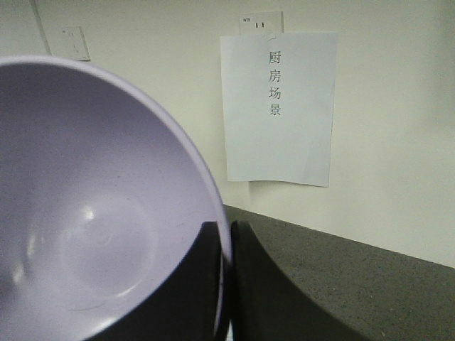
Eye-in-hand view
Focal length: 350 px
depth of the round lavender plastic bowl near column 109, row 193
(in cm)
roughly 16.8 centimeters

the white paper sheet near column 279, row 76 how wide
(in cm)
roughly 20.5 centimeters

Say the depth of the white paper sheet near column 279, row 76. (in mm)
roughly 647 millimeters

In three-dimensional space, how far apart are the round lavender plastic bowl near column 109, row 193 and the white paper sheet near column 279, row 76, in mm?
roughly 527 millimeters

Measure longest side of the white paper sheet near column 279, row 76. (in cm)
roughly 29.4 centimeters

